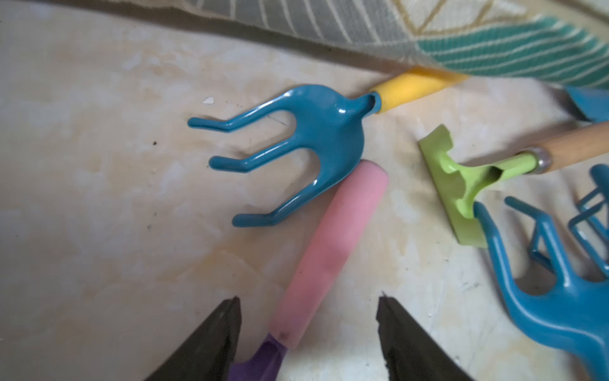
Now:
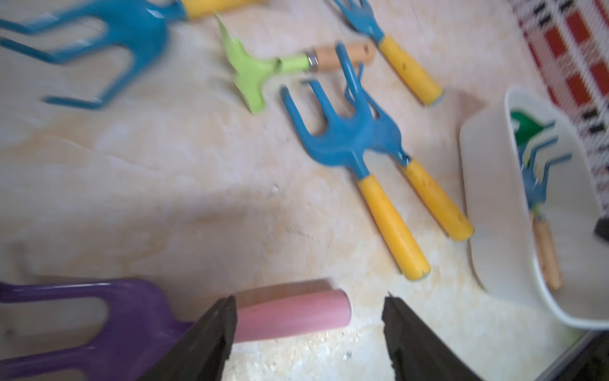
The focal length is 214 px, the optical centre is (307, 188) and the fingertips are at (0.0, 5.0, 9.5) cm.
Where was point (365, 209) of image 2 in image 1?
out of view
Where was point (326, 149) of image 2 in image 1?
[544, 318]
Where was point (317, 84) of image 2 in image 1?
[548, 222]
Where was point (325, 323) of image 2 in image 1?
out of view
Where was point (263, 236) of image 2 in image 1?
out of view
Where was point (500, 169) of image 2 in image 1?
out of view
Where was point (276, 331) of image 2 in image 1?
out of view
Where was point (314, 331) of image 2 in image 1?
out of view
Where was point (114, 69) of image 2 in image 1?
[293, 171]
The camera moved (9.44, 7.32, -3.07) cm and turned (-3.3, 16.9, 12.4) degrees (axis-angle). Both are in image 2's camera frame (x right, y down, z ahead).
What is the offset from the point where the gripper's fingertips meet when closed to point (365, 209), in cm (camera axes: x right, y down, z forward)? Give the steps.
In image 1: out of view, so can't triangulate
Depth by eye: about 21.9 cm
Right of the camera: about 5.9 cm
Down from the camera: about 2.0 cm
From the fingertips = (right, down, depth) - fingertips = (5.9, 2.0, 21.9) - (0.0, 5.0, 9.5) = (5.9, -3.0, 12.4) cm
Between the fingers? no
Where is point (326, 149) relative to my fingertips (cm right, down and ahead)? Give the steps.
In image 1: (544, 318)
Lens distortion: small
With the camera's turn undone = (544, 318) rotated by (3.3, -16.9, -12.4) degrees = (447, 241)
Parallax in x = 447 - 326 = 121 px
Pixels from centre = 447 - 307 = 140 px
Depth = (focal length * move right - pixels from centre * move ahead) / parallax = (214 * 9.44 - 140 * (-3.07)) / 121 = (2020.16 - (-429.8)) / 121 = 2449.96 / 121 = 20.2 cm
Right of the camera: about 1.8 cm
Down from the camera: about -3.4 cm
From the fingertips = (right, down, depth) - fingertips = (1.8, -3.4, 20.2) - (0.0, 5.0, 9.5) = (1.8, -8.4, 10.7) cm
Between the fingers? no
